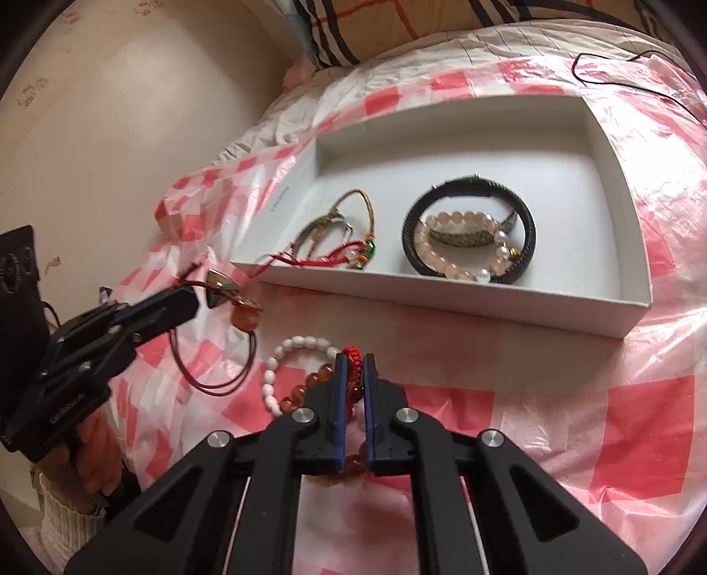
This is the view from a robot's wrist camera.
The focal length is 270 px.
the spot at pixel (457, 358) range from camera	12.3 cm.
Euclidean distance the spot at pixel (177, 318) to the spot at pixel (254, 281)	13.0 cm.
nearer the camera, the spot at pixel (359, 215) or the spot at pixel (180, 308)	The spot at pixel (180, 308).
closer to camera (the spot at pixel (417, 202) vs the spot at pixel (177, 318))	The spot at pixel (177, 318).
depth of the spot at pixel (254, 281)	24.9 cm.
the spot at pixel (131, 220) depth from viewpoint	55.0 cm.
